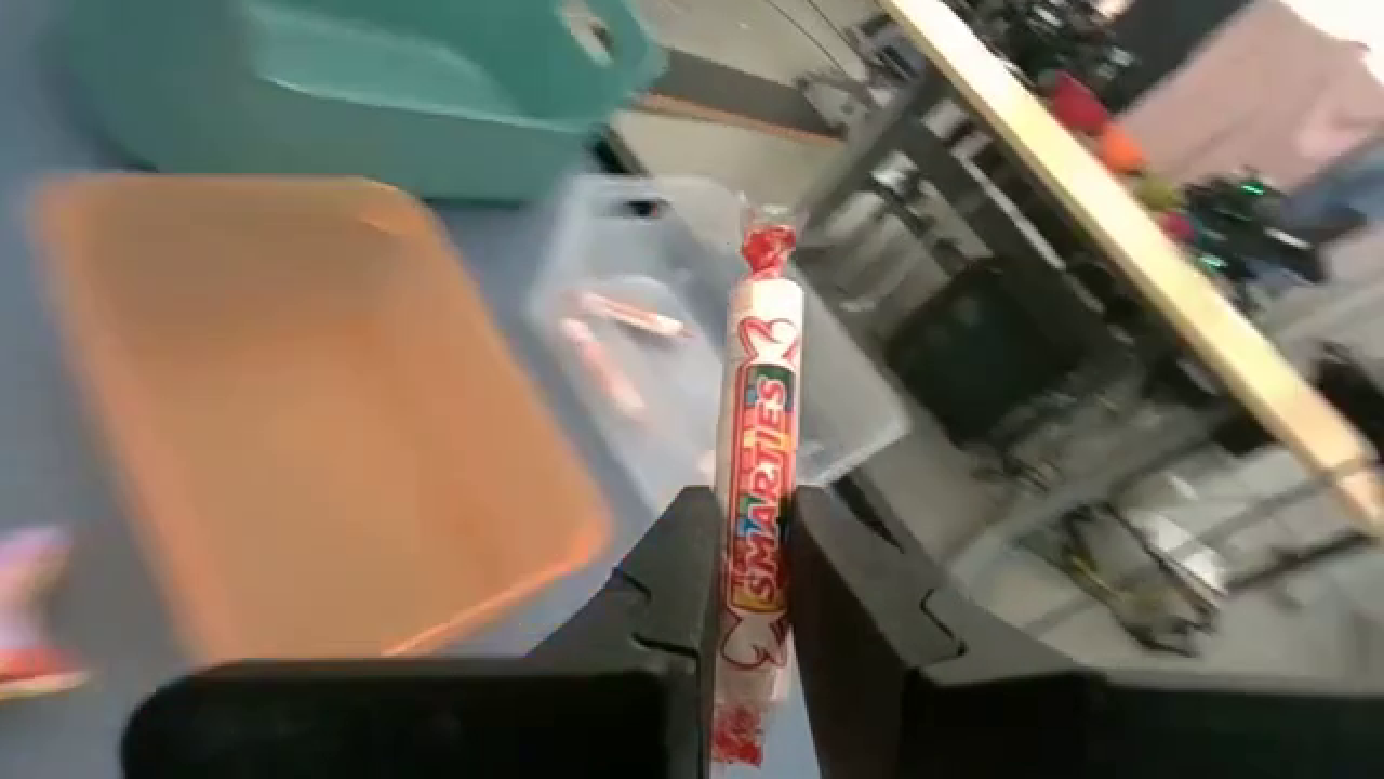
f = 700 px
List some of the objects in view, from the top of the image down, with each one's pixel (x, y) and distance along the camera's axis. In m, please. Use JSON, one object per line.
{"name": "teal plastic basket", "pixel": [427, 98], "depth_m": 0.456}
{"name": "clear plastic bin", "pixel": [660, 245], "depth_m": 0.461}
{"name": "wooden table", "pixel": [1227, 342], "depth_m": 1.539}
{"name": "candy wrapper", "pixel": [760, 403], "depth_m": 0.106}
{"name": "orange plastic bin", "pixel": [325, 442], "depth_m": 0.288}

